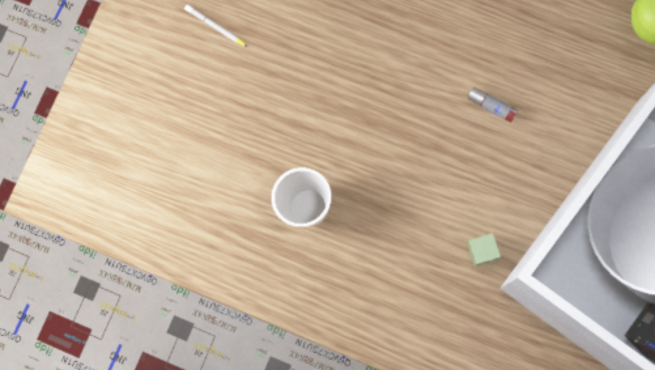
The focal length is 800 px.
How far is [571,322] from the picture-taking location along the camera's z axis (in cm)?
85.4

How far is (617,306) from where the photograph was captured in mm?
981

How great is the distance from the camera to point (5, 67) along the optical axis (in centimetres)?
216.0

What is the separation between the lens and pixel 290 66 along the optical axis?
3.574ft

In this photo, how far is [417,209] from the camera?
3.391 ft

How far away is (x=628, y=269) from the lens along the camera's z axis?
93.7 cm

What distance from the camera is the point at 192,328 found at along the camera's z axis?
1.974 metres

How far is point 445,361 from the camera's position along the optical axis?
3.257 feet

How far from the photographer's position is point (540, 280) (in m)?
0.997
